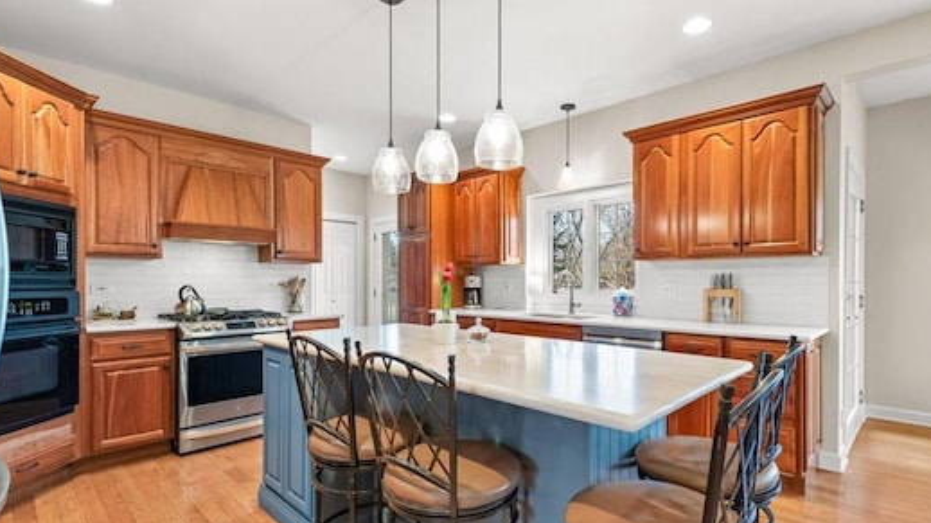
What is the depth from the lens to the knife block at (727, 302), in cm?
371.1
